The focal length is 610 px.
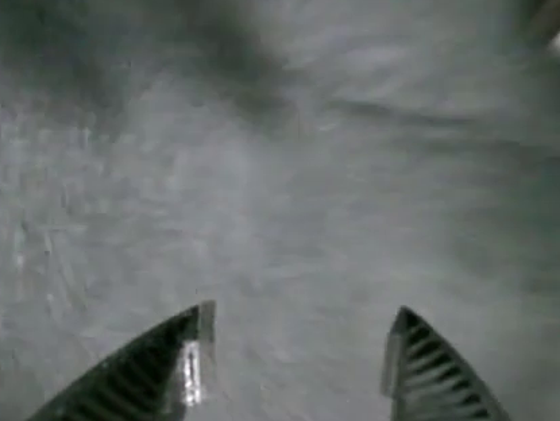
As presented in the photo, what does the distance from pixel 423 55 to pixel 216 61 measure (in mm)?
46

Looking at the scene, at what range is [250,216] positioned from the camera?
15.7 centimetres

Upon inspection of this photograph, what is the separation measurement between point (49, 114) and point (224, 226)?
50 mm

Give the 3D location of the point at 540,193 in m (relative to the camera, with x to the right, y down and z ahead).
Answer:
(0.065, -0.004, 0.156)

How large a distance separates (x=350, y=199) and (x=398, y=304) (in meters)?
0.04

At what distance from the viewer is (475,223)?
0.16 meters

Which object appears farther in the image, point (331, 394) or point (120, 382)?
point (331, 394)

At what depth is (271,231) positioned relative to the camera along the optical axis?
0.523 feet

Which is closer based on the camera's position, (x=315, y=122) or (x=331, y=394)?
(x=315, y=122)

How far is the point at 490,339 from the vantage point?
176 mm

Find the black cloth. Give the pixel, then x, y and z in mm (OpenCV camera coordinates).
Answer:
[33, 130], at (-59, -19, 146)

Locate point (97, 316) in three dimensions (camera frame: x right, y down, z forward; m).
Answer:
(-0.052, 0.030, 0.170)

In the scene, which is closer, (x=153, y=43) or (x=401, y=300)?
(x=153, y=43)

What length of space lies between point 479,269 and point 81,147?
10.8cm

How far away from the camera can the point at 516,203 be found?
0.16m

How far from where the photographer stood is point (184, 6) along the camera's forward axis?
0.437ft

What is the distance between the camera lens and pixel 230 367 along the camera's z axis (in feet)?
0.59

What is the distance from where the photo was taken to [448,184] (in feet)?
0.51
